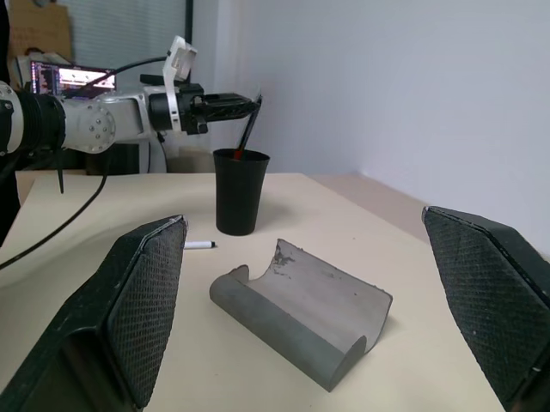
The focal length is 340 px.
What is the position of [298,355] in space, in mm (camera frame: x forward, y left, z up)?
(275, -23, -124)

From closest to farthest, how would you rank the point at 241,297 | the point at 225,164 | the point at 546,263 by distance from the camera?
the point at 546,263, the point at 241,297, the point at 225,164

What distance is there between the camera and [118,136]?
1.370 feet

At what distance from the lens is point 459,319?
0.08 m

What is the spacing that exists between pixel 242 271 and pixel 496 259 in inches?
12.40

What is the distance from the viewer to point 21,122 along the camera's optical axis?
0.32 meters

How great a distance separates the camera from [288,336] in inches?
11.20

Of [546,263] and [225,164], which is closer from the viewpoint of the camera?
[546,263]

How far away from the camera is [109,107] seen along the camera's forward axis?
1.312 ft

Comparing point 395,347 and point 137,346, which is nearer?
point 137,346

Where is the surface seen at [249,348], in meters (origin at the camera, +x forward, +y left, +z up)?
(0.306, 0.019, -0.131)

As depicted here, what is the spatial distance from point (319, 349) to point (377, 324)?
97 millimetres

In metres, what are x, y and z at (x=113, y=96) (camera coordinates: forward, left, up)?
(0.411, 0.191, 0.132)

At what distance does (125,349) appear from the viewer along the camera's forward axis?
0.06 m

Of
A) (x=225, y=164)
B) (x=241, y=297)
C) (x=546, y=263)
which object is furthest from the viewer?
(x=225, y=164)

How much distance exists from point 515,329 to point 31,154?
42.4 cm

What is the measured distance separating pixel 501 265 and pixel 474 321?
1.7 cm

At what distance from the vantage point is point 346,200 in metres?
0.73

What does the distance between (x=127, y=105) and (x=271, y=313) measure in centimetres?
30.4

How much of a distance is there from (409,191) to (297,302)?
0.55 m

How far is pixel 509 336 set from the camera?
0.07 m

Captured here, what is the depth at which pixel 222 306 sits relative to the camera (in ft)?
1.09

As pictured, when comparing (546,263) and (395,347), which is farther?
(395,347)
